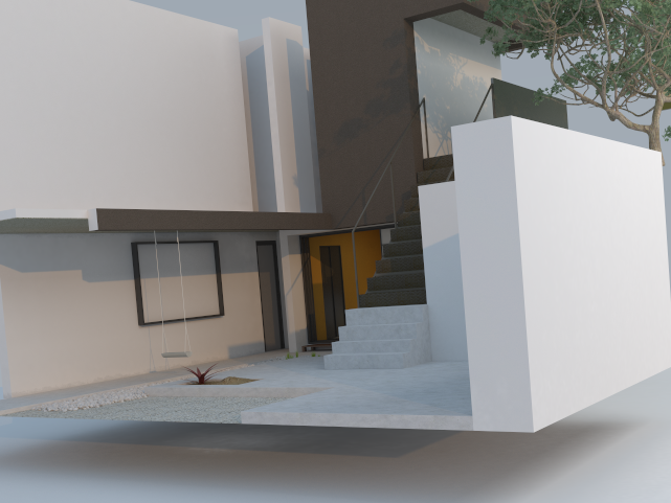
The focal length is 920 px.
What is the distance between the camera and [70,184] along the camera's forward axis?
13.2 meters

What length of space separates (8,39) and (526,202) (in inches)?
329

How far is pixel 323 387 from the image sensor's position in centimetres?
991

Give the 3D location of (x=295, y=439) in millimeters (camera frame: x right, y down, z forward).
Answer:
(-480, 2290, 11100)

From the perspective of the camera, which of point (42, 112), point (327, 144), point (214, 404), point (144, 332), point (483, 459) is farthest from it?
point (327, 144)

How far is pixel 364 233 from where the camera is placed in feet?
60.0

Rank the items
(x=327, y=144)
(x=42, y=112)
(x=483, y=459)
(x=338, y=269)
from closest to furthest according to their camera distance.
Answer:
(x=483, y=459) → (x=42, y=112) → (x=327, y=144) → (x=338, y=269)

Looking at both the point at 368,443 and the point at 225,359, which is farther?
the point at 225,359

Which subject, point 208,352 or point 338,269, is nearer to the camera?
point 208,352

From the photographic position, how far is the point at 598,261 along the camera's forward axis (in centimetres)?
846

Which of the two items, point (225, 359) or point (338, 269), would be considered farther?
point (338, 269)

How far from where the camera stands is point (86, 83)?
13.6m

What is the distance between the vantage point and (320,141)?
1532cm

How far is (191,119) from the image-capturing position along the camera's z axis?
15513mm

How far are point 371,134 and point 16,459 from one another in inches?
288

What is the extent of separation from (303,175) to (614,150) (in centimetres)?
824

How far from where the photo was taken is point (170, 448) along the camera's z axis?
1115 centimetres

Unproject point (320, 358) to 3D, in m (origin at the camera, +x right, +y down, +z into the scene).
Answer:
(-0.22, 1.59, 13.70)

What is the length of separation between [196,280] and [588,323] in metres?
8.38

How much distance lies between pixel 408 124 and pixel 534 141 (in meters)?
7.17

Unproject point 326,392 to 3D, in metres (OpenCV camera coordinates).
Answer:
(-0.09, 1.45, 9.41)

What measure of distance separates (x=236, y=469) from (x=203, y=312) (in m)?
6.00

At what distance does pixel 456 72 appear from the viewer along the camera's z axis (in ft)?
52.2
